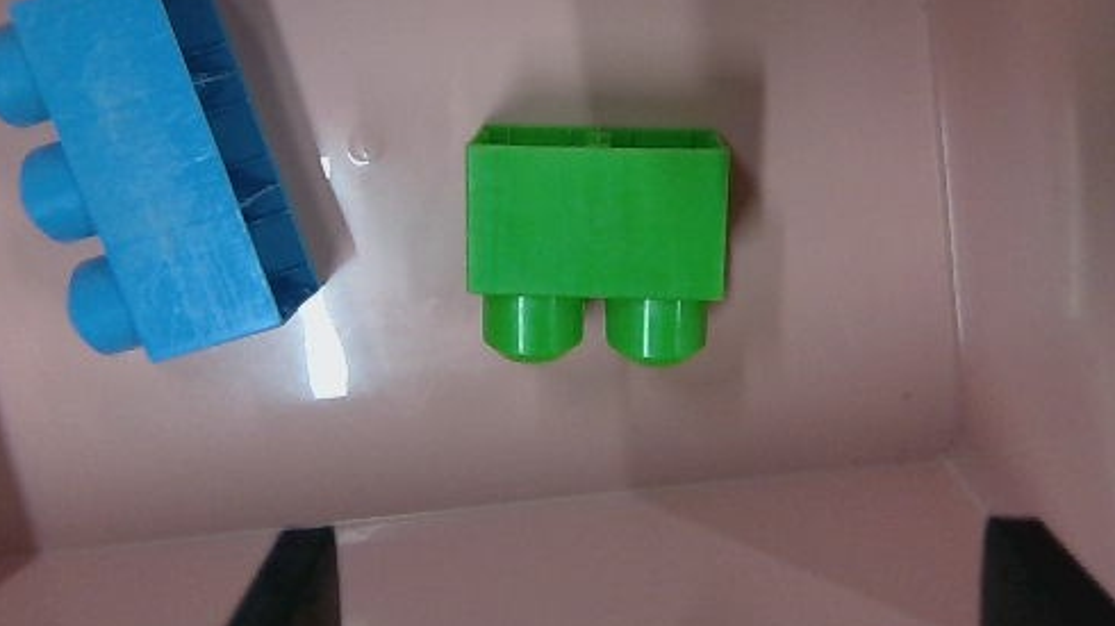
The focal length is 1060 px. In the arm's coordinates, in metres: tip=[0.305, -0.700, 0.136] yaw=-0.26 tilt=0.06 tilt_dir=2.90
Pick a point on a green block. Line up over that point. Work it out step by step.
Green block: at (583, 215)
Spot straight below the gripper: (647, 345)
Gap right in the picture ≈ -0.015 m
Gap up in the picture ≈ 0.035 m
Picture right, in the arm's axes = (cos(yaw), sin(yaw)) = (cos(-0.26), sin(-0.26)) = (0.966, -0.257)
Picture up, in the arm's axes = (-sin(yaw), cos(yaw)) = (0.257, 0.966)
Move = gap right × picture right + gap up × picture up = -0.015 × (0.966, -0.257) + 0.035 × (0.257, 0.966) = (-0.005, 0.038) m
Goal = tip + move = (0.305, -0.700) + (-0.005, 0.038) = (0.300, -0.662) m
Length of the move = √((-0.005)² + 0.038²) = 0.038 m
Lined up before the move (within 0.02 m)? 0.038 ≥ 0.02, so no
